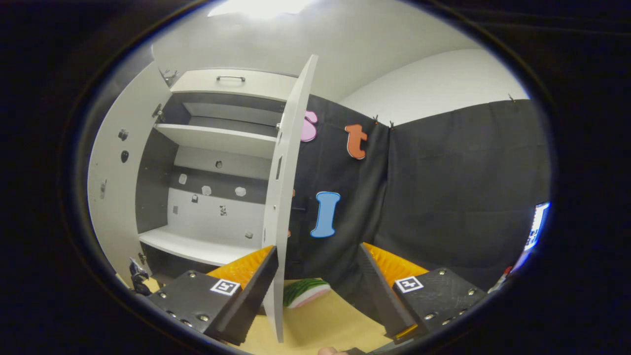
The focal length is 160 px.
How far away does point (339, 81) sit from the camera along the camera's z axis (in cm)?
186.1

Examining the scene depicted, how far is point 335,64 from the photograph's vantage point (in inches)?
58.60

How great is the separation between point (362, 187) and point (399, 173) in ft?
0.930

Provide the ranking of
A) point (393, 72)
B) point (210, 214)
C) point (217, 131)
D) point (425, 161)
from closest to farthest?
point (217, 131), point (210, 214), point (425, 161), point (393, 72)

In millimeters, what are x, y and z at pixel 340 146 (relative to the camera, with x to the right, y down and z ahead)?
(151, -245, 957)

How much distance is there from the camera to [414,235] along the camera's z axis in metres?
0.743

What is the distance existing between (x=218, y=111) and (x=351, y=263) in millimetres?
1264

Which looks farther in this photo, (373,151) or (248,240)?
(373,151)

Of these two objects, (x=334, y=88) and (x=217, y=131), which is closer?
(x=217, y=131)

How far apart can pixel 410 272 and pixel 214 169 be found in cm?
79.4

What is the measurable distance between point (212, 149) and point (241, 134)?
1.013 feet

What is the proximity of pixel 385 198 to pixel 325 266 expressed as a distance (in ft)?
2.155

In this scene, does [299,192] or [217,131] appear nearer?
[217,131]

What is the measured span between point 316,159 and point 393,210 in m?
0.621

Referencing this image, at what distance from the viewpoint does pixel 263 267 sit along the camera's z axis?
0.336 feet

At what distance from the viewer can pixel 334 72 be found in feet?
5.407

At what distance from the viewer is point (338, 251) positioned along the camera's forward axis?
2.985 ft

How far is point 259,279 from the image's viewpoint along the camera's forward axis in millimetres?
88

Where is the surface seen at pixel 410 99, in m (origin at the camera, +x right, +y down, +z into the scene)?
(0.888, -0.871, 1.094)

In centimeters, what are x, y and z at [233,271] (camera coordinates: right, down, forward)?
(-6.2, 7.6, 8.8)

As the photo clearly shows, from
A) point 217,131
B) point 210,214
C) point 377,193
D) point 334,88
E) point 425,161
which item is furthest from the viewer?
point 334,88

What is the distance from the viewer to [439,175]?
686 millimetres

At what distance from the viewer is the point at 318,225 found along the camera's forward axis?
0.882 metres
